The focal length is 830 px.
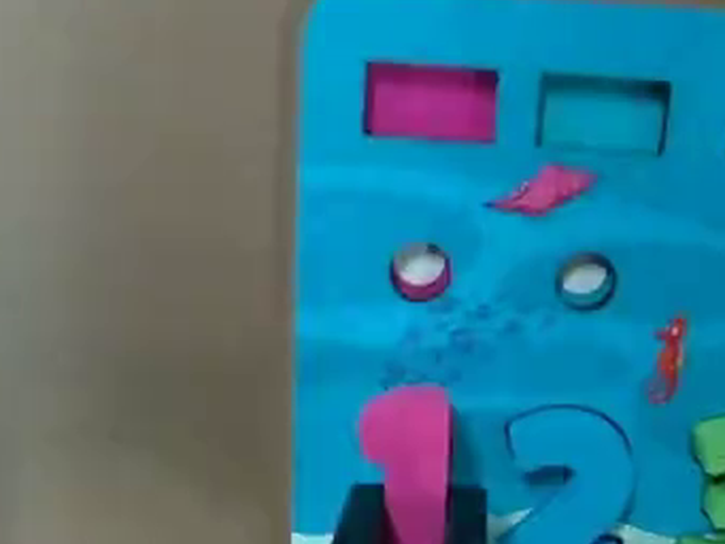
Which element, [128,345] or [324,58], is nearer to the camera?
[324,58]

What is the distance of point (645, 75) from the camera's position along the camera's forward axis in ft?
0.481

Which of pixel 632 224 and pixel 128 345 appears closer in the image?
pixel 632 224

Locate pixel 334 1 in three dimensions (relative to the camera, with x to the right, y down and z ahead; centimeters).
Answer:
(-0.5, -4.9, 15.0)

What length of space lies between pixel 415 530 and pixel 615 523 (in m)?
0.042

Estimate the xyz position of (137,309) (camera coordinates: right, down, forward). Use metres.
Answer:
(-0.045, 0.007, 0.174)

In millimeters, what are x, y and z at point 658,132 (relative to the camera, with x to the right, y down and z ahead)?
(56, -26, 150)

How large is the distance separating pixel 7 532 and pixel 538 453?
4.55 inches

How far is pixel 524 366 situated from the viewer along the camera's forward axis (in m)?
0.161

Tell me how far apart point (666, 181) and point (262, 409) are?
9.4cm

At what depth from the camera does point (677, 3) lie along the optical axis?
0.149 meters

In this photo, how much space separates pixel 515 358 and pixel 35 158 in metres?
0.102

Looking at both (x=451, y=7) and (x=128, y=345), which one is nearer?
(x=451, y=7)

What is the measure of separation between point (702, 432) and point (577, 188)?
0.055 metres

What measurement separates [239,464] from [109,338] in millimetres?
37

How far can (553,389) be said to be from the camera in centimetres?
16.1

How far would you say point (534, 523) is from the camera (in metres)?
0.166

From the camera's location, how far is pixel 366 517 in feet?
0.446

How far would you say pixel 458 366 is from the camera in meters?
0.162

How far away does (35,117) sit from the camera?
167mm

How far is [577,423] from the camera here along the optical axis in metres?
0.161
